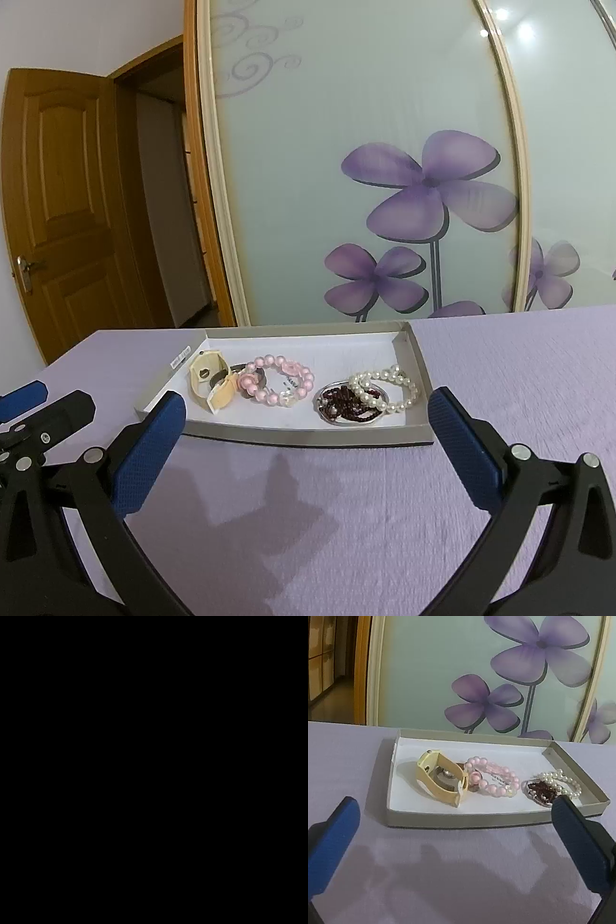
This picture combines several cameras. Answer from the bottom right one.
range the spot at pixel (399, 711) to the shallow grey box lid at (488, 819) - 60.3 cm
depth reading for the spot at pixel (402, 872) - 19.4 cm
estimated depth of the shallow grey box lid at (488, 819) - 24.5 cm
excess range of the spot at pixel (361, 750) relative to the spot at pixel (394, 877) - 15.7 cm
farther one between the spot at pixel (328, 627) and the spot at pixel (399, 711) - the spot at pixel (328, 627)
the spot at pixel (412, 848) distance from lens - 21.9 cm
depth reading for the spot at pixel (547, 725) - 86.9 cm
